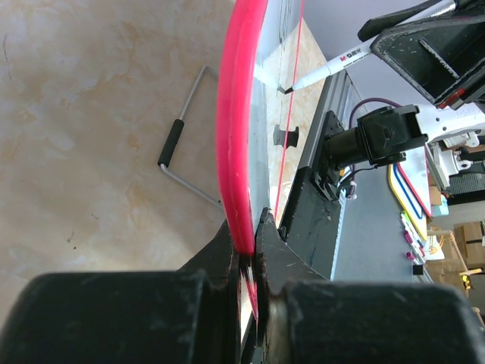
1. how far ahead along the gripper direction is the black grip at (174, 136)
It's 14.0 cm.
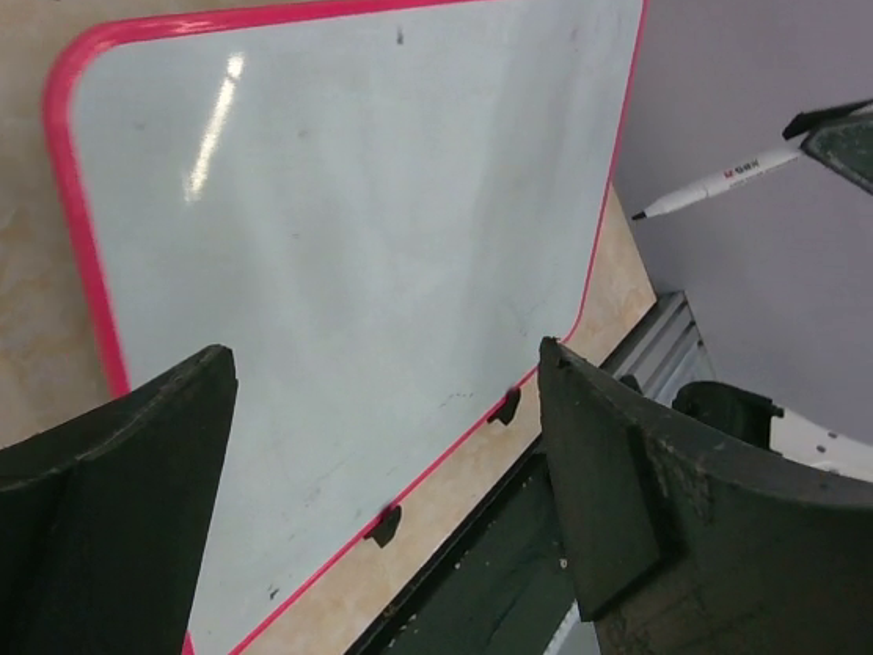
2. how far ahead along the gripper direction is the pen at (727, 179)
It's 14.5 cm.
